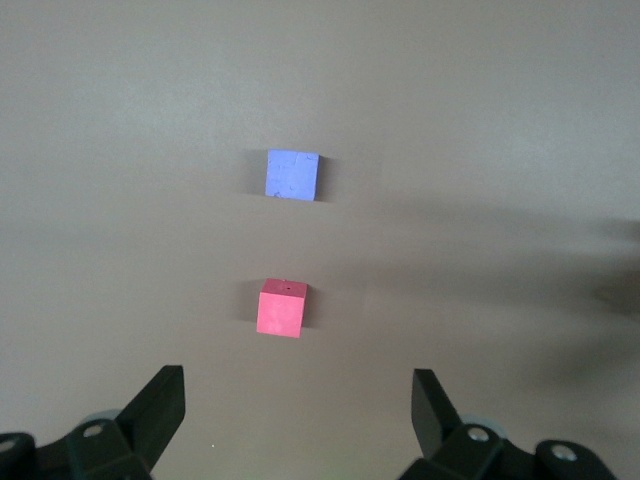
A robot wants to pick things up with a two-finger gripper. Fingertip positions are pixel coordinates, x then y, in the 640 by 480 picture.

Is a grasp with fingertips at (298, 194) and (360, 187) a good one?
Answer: No

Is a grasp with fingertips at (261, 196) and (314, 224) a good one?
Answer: No

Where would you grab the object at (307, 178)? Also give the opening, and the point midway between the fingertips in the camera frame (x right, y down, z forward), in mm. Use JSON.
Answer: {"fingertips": [[262, 170], [325, 177]], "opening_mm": 82, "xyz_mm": [-39, -92, 510]}

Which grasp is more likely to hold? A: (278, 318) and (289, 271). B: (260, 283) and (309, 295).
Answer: B

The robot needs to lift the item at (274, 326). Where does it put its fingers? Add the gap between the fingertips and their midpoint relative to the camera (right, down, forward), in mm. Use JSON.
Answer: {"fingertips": [[254, 302], [310, 309]], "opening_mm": 81, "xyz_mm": [-58, 88, 553]}

